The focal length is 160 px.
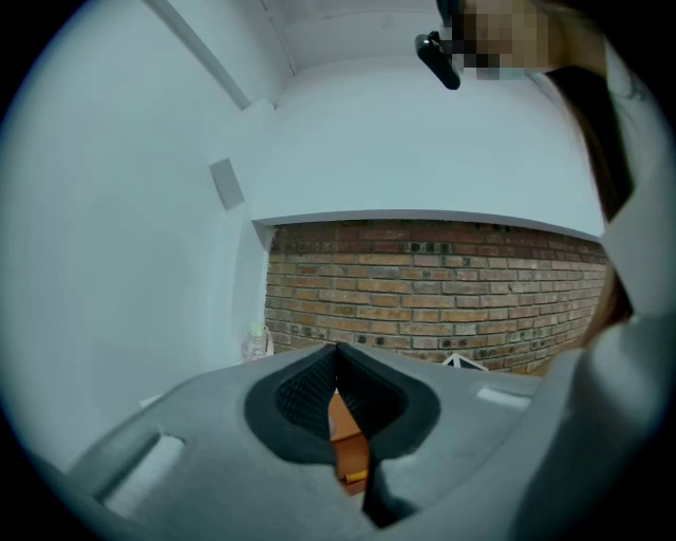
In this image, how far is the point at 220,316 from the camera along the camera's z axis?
1.998 feet

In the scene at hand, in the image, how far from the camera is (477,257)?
0.587m

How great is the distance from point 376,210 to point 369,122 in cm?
52.3

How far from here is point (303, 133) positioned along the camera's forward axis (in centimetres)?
71.4

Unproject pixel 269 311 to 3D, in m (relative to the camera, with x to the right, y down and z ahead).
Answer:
(-0.356, 0.225, 0.786)

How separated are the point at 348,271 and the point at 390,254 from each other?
20.4 cm

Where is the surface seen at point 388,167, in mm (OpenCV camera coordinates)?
(208, -418, 578)

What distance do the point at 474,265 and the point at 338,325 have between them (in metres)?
0.678

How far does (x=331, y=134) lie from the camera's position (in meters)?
0.669

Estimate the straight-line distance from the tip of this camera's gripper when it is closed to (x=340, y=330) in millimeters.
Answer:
621

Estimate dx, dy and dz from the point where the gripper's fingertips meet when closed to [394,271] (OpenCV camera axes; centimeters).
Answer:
(24.0, -4.3, 56.3)

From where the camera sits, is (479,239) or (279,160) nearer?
(479,239)

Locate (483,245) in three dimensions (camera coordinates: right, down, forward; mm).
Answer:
(676, -106, 585)

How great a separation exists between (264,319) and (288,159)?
0.852 meters

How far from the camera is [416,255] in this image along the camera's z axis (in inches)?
25.90

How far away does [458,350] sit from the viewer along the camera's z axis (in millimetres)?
551

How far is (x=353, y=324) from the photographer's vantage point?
680 mm

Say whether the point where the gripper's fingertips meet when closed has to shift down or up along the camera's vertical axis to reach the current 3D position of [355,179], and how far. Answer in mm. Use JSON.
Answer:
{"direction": "up", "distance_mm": 422}

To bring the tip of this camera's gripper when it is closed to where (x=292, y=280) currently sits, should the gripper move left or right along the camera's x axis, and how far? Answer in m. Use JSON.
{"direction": "left", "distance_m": 0.236}

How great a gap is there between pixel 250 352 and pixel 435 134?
130.2 cm

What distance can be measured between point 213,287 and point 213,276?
54 mm

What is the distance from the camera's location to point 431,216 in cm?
56.8

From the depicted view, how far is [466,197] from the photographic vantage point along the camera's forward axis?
0.491m

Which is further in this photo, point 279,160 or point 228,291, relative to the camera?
point 279,160
